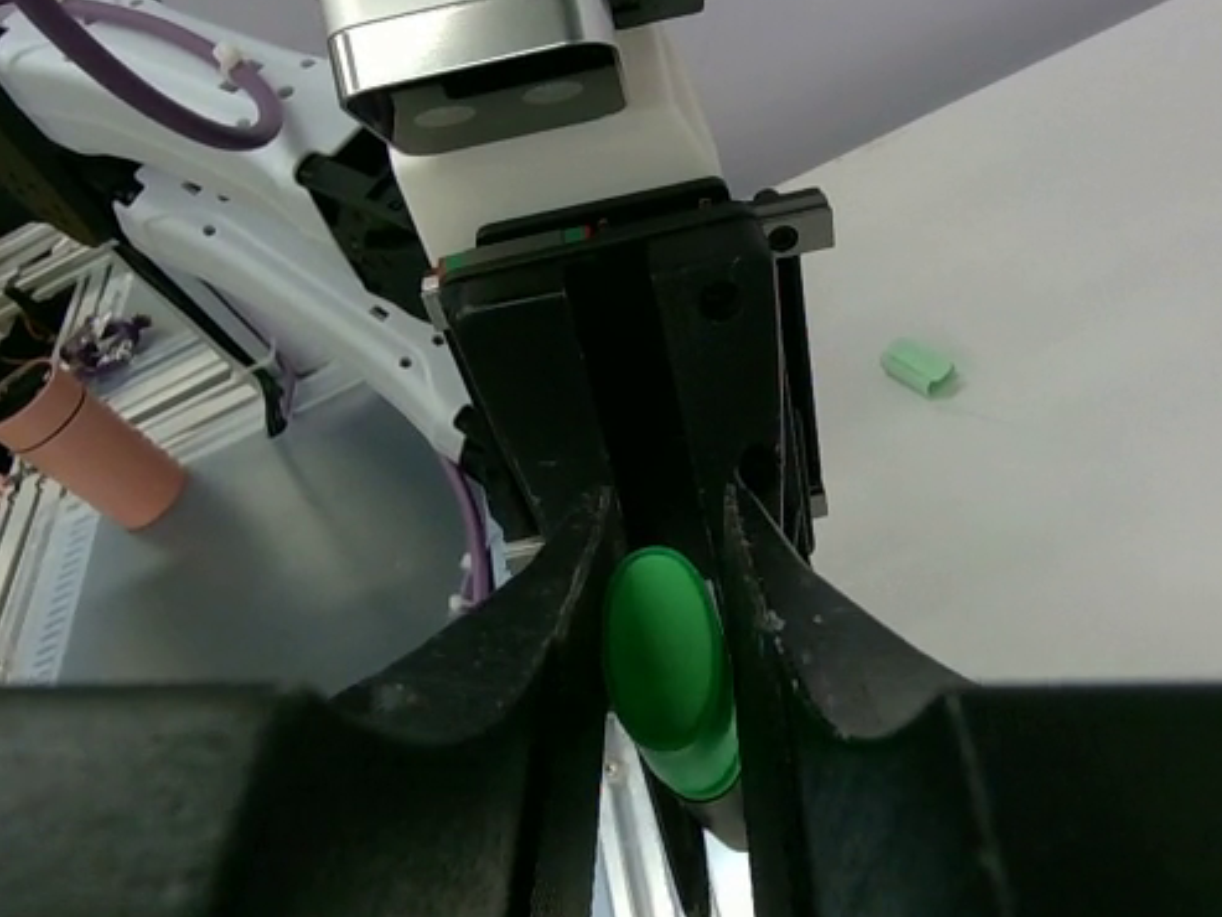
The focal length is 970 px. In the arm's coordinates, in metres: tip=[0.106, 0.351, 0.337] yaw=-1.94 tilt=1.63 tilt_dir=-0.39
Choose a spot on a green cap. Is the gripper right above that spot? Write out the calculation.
Green cap: at (665, 655)
Going straight down, the gripper lands: below the picture
Offset right in the picture: about 0.004 m
Offset up in the picture: about -0.030 m (measured parallel to the ground, though from here the point appears above the landing spot)
Picture right, in the arm's axes = (cos(yaw), sin(yaw)) = (cos(-1.94), sin(-1.94)) = (-0.361, -0.933)
Picture up, in the arm's axes = (-sin(yaw), cos(yaw)) = (0.933, -0.361)
Move = offset right * picture right + offset up * picture up = 0.004 * (-0.361, -0.933) + (-0.030) * (0.933, -0.361) = (-0.029, 0.007) m
Goal = tip + move = (0.106, 0.351) + (-0.029, 0.007) = (0.077, 0.358) m
Length of the move = sqrt((-0.029)^2 + 0.007^2) = 0.030 m
Lined up (within 0.02 m)? 0.030 >= 0.02, so no
